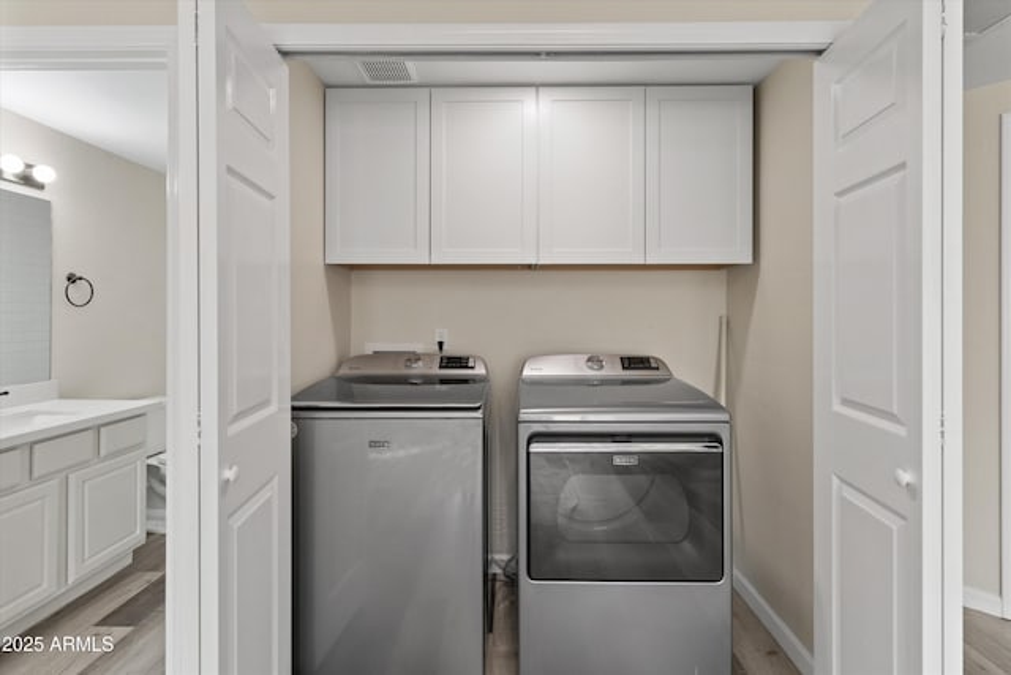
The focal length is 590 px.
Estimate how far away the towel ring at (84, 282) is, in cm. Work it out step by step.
Edge pixels: (76, 273), (76, 308)
Physical size ≈ 10.4 cm
Apparent size = 308 - 273 = 35 px
Distance = focal length * physical size / apparent size = 590 * 10.4 / 35 = 175.3 cm
